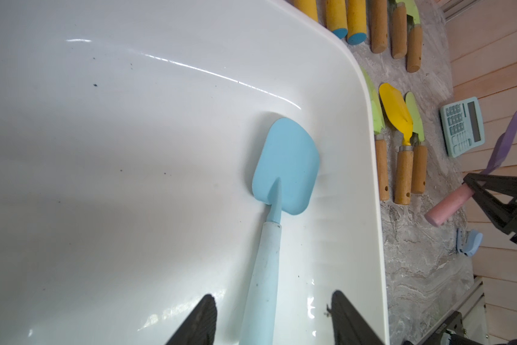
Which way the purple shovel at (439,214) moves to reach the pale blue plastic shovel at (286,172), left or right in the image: left.
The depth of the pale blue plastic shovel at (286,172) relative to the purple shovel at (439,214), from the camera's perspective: closer.
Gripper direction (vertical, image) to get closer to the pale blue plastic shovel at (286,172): up.
